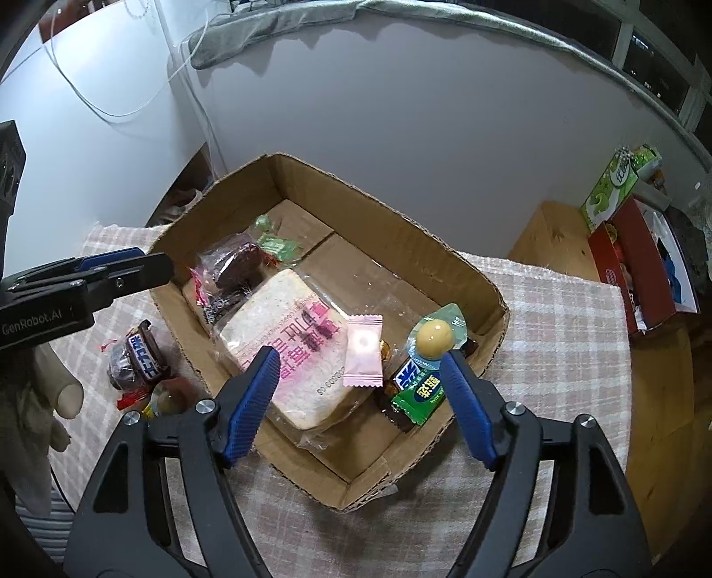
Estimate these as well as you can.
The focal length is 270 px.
Operator: Distance from the surface at (406,357) to the surface at (138,174), in m? A rough figure will do. Number only.
Robot: 0.64
Operator: how much behind the surface at (179,220) is the surface at (138,174)
Give it in m. A rough figure will do. Number only.
Robot: 0.22
Operator: Find how much deeper the surface at (235,148) is than the surface at (412,354) in this image. Give it in m. A rough figure will do. Number only.
Robot: 0.47
Operator: Of the surface at (353,269) and the surface at (460,81), which sits deeper in the scene?
Robot: surface at (460,81)
Operator: Camera distance of the surface at (406,357), in m? A rough figure will do. Number only.
Robot: 0.18
Operator: dist the surface at (235,148) to the surface at (460,81), in m? A rough figure will do. Number only.
Robot: 0.60
